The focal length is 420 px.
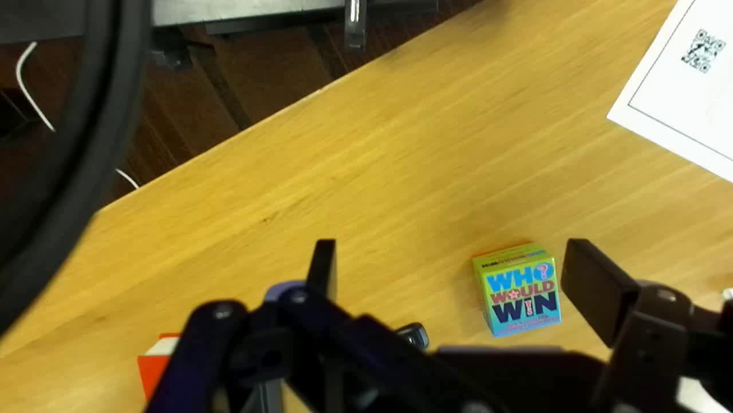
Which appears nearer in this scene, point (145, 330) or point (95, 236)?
point (95, 236)

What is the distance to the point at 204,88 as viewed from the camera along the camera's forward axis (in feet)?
3.903

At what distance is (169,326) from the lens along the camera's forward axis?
1.849 feet

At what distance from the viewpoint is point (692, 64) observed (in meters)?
0.481

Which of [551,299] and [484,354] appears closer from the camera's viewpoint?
[484,354]

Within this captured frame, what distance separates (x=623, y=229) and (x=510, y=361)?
0.543 meters

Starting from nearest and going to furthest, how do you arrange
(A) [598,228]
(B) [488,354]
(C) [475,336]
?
1. (B) [488,354]
2. (A) [598,228]
3. (C) [475,336]

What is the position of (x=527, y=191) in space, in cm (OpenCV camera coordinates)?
(19.6, -2.0, 52.3)

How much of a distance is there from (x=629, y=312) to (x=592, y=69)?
1.509 feet

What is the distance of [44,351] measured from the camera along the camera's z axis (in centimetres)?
56.9

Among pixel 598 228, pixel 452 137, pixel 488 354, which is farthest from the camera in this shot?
pixel 598 228

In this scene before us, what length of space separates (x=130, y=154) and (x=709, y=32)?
4.386ft

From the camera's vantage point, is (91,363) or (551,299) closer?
(551,299)

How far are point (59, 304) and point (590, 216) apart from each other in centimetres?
69.6

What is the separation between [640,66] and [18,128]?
1.450 metres

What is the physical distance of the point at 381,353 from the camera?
0.282 feet

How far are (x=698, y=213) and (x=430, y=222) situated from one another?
0.346 metres

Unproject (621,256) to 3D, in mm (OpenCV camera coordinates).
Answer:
(334, 64, 559)

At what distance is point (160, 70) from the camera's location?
46.15 inches

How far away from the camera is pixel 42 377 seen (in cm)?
58.1

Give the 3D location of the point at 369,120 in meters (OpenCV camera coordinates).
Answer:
(-0.001, -0.102, 0.487)

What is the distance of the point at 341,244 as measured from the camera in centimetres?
53.6

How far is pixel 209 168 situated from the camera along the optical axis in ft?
1.635
